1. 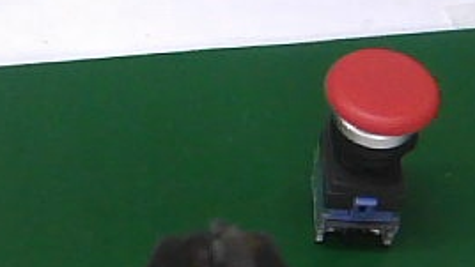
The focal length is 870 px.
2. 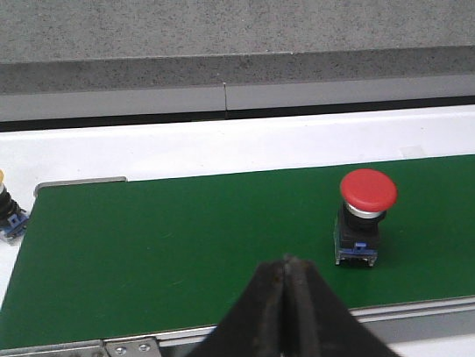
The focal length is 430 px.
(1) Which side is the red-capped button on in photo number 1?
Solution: right
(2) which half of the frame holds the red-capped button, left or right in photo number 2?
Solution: right
